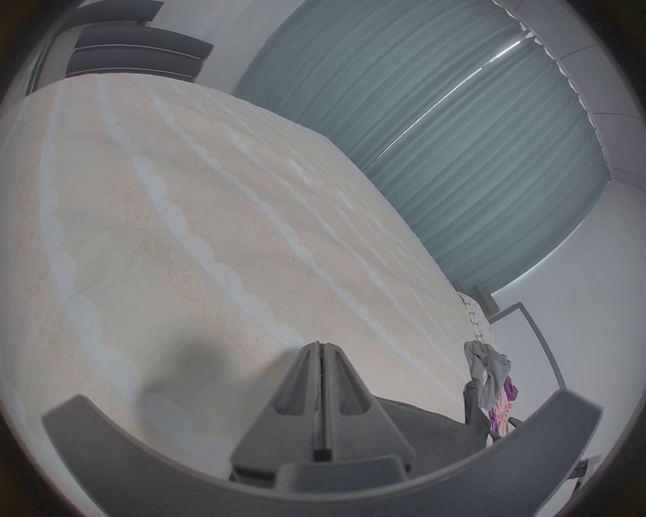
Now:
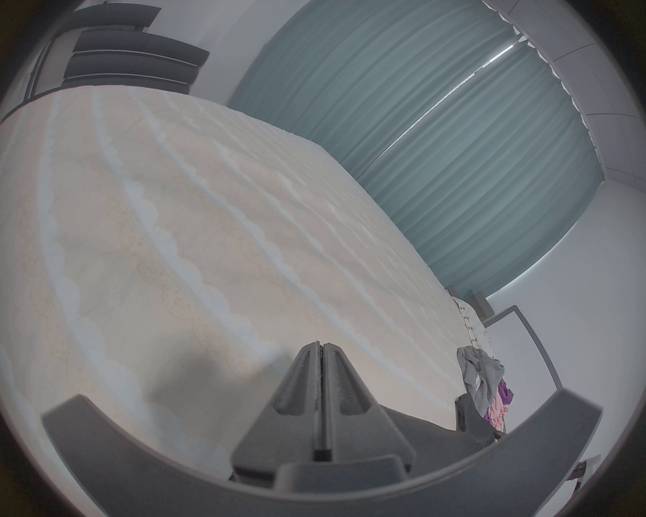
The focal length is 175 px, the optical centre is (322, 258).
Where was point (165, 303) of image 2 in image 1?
[173, 281]
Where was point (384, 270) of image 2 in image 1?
[395, 260]
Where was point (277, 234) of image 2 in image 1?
[291, 216]
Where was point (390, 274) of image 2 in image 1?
[400, 264]
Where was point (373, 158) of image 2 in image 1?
[380, 150]
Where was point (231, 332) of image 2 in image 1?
[246, 314]
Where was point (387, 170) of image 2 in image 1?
[393, 162]
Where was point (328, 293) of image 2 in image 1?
[344, 278]
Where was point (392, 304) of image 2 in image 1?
[404, 294]
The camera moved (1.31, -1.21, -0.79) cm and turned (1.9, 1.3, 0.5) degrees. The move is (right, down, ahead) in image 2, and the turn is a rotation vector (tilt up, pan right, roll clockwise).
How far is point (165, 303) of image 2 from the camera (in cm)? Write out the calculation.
Same point in image 1: (173, 281)
Lens distortion: too large to triangulate
Depth: about 8.5 cm
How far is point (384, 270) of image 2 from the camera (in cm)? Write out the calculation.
Same point in image 1: (395, 260)
Lens distortion: small
With the camera's turn undone = (395, 260) rotated by (-1.9, -1.3, -0.5) degrees = (390, 265)
Shift in x = 390 - 384 = 6 px, too small to triangulate
Depth: about 38.9 cm
